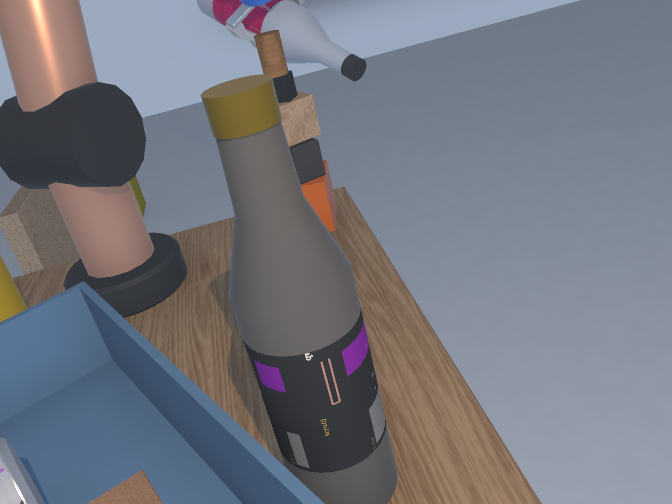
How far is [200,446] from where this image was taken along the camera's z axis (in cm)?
37.5

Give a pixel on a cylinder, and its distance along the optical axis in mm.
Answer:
(271, 53), 584 mm

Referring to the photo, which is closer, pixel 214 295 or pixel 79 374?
pixel 79 374

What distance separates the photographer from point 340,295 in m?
0.280

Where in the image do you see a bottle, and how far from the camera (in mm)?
(298, 308), 270 mm

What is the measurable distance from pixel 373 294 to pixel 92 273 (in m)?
0.270

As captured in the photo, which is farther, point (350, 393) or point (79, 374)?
point (79, 374)

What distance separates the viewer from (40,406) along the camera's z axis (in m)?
0.472

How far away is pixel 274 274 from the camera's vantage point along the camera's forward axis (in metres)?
0.268

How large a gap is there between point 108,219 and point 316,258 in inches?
13.68

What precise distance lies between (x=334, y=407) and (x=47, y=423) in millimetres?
268

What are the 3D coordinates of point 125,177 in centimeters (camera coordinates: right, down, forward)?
(-18.7, -6.6, 54.7)

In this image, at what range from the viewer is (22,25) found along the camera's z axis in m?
0.489

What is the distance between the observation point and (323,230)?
0.281m

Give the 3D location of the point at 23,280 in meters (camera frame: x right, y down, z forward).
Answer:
(-0.358, 0.033, 0.699)

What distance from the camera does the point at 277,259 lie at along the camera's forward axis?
0.875 ft

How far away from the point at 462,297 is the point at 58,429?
1.353 metres

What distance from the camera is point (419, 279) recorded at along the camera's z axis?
1805 mm

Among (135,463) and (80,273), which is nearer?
(135,463)
